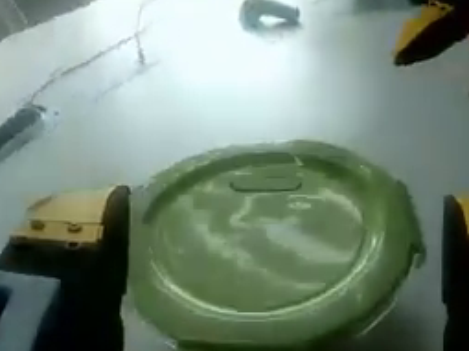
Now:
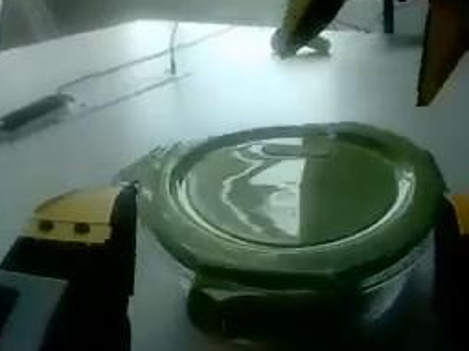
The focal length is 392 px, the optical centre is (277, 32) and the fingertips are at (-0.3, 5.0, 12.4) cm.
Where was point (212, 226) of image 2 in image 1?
[190, 294]
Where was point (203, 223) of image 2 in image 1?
[180, 291]
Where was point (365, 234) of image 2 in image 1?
[337, 289]
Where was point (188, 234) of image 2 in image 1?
[167, 303]
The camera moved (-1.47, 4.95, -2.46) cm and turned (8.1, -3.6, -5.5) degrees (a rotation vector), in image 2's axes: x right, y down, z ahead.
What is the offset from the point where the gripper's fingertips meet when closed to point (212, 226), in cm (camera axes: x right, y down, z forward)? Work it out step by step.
Match in image 1: (190, 294)
Lens distortion: too large to triangulate
Depth by eye: about 16.0 cm
Right of the camera: about -3.0 cm
Down from the camera: about 8.8 cm
Offset = (right, down, depth) - fingertips = (-3.0, 8.8, 16.0) - (-0.3, 5.0, 12.4) = (-2.7, 3.8, 3.6) cm
Would closing now pinch that exact spot? no
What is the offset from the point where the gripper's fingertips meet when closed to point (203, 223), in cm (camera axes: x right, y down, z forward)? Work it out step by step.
Match in image 1: (180, 291)
Lens distortion: too large to triangulate
Depth by eye: about 16.1 cm
Right of the camera: about -3.4 cm
Down from the camera: about 8.7 cm
Offset = (right, down, depth) - fingertips = (-3.4, 8.7, 16.1) - (-0.3, 5.0, 12.4) = (-3.1, 3.7, 3.7) cm
Would closing now pinch that exact spot? no
